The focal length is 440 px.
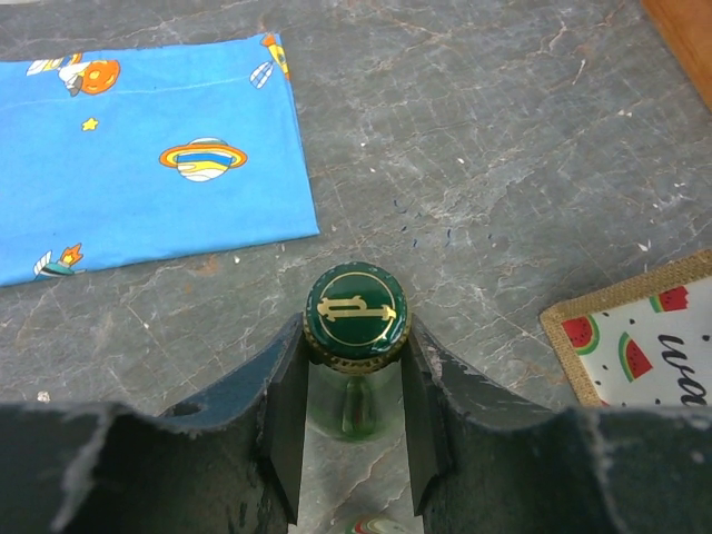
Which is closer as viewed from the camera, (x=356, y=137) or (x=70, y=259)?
(x=70, y=259)

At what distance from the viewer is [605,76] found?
392 mm

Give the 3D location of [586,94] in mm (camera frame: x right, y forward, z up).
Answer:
(199, 383, 153)

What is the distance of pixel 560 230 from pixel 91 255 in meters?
0.337

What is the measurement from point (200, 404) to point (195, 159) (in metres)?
0.275

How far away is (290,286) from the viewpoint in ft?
0.989

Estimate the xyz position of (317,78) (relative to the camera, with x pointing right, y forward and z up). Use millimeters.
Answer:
(-38, 360, 156)

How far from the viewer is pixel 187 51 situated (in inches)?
13.62

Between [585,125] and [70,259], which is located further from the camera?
[585,125]

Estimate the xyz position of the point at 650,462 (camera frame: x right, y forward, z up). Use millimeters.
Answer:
(21, 32, -15)

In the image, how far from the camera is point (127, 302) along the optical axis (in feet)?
0.944

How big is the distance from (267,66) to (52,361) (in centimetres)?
26.0

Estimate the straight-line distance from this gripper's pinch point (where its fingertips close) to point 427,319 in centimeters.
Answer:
16.2

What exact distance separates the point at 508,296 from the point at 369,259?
0.104m

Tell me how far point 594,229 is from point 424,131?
15.5 cm

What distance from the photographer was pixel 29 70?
330mm

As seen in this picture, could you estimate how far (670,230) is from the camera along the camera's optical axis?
1.134ft

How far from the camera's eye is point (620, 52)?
40.3cm

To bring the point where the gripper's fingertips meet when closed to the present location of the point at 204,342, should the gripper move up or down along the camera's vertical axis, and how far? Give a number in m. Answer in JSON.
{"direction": "down", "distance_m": 0.031}

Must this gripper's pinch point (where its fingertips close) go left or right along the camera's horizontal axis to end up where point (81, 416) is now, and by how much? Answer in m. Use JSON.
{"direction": "left", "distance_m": 0.020}

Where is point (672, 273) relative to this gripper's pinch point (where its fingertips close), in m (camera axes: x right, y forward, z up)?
(0.151, 0.058, 0.016)

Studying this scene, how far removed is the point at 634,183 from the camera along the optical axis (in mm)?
357

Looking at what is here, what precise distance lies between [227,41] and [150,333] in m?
0.241

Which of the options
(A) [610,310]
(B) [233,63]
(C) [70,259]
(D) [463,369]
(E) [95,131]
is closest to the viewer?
(D) [463,369]

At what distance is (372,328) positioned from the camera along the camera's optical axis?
10.2cm

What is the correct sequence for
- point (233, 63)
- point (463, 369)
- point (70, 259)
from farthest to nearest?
point (233, 63) → point (70, 259) → point (463, 369)

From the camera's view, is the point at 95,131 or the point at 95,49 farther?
the point at 95,49
